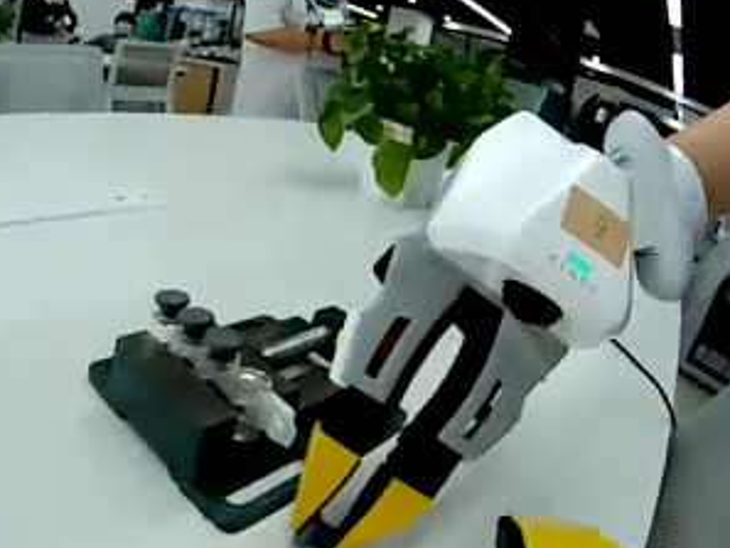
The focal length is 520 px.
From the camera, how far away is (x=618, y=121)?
15.6 cm

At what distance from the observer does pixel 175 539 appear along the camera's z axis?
190 millimetres

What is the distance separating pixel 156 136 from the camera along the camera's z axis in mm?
925

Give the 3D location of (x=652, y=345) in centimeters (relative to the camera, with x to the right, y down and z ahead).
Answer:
(39.9, 8.6, 62.7)

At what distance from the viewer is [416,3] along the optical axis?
5.532 meters

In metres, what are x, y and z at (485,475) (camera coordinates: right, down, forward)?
(0.079, 0.119, 0.297)

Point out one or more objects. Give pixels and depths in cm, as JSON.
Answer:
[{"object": "vise", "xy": [185, 416], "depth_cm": 20.9}]

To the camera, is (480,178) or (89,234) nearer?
(480,178)

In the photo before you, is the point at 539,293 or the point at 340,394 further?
the point at 340,394

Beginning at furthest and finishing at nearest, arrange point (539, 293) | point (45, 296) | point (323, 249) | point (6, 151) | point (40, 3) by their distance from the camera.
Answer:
1. point (40, 3)
2. point (6, 151)
3. point (323, 249)
4. point (45, 296)
5. point (539, 293)

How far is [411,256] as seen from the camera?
0.203 m

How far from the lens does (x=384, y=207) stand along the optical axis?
822mm

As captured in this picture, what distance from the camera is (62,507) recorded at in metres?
0.181

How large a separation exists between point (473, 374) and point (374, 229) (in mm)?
506

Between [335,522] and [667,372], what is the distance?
507mm

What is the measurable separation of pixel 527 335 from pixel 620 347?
45.8 centimetres

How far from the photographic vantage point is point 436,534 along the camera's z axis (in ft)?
0.797

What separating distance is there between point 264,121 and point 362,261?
3.280 feet
